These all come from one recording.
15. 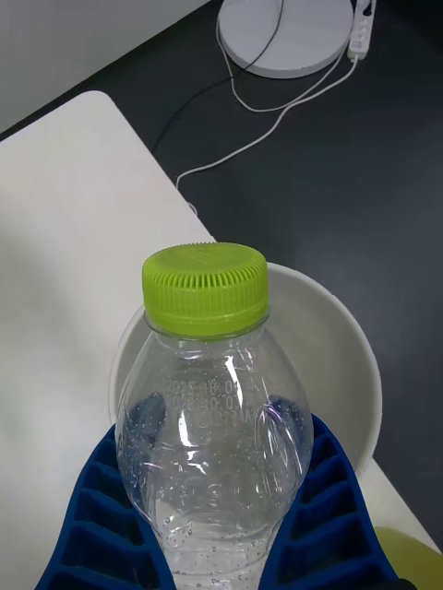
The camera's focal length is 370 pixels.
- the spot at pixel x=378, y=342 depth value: 1.21 m
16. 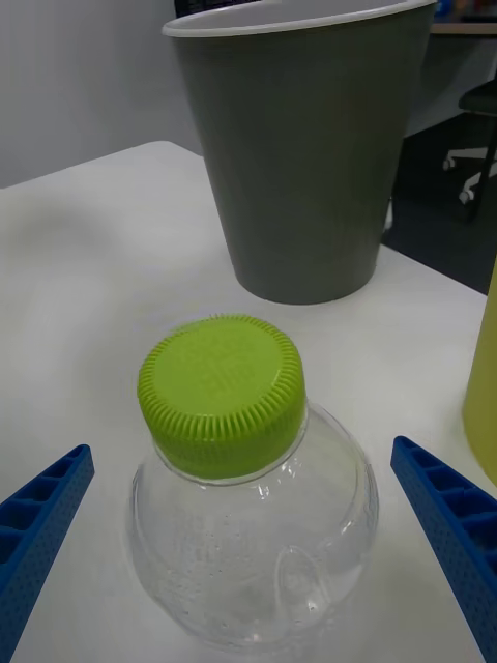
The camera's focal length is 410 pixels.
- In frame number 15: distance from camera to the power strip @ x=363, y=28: 1.48 m
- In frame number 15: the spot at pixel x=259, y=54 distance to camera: 1.48 m
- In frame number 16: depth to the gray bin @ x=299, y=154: 0.29 m
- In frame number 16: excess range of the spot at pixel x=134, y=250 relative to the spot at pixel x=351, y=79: 0.27 m
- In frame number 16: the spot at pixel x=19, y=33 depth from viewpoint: 1.27 m
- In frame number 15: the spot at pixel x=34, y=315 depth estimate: 0.54 m
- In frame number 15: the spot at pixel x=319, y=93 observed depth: 1.47 m
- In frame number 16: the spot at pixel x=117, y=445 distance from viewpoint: 0.31 m
